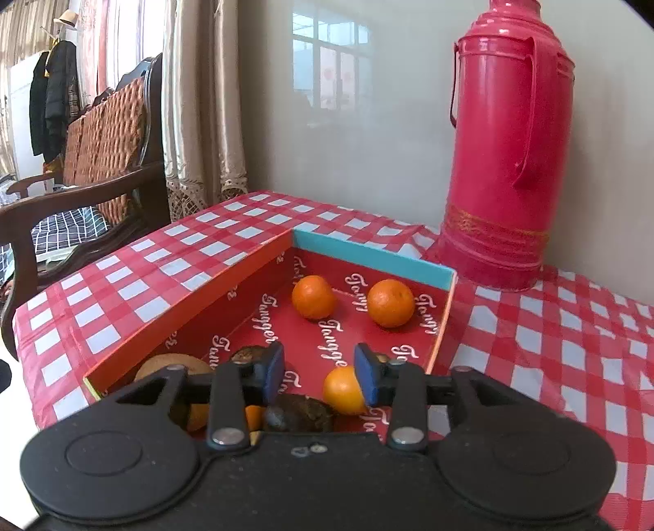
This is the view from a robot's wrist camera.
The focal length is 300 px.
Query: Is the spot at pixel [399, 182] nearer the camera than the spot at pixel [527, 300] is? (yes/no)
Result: No
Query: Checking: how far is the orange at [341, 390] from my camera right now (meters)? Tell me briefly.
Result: Somewhere near 0.172 meters.
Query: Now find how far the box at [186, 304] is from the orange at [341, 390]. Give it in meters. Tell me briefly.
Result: Straight line: 0.122 meters.
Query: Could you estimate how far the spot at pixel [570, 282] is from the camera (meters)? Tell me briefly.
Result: I'd estimate 0.312 meters.
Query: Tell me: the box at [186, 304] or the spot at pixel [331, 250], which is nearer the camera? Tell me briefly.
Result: The box at [186, 304] is in front.
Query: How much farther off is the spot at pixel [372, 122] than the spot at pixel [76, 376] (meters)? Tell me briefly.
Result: The gap is 0.266 meters.
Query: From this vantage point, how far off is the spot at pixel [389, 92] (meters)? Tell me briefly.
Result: Somewhere near 0.417 meters.
